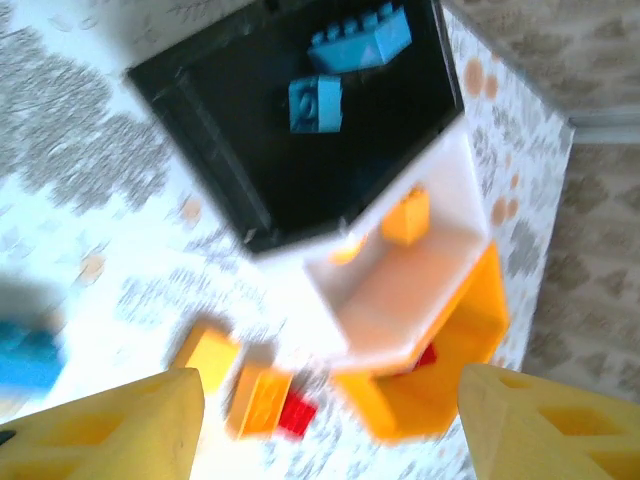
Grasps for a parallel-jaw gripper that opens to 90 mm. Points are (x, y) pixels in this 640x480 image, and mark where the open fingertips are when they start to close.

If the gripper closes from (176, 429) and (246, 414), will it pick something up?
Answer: No

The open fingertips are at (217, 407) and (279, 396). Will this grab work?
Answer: Yes

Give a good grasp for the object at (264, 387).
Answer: [[239, 444], [267, 344]]

